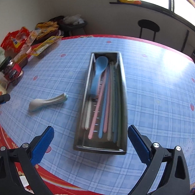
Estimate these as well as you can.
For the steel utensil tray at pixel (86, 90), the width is 93 mm.
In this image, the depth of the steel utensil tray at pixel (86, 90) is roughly 212 mm.
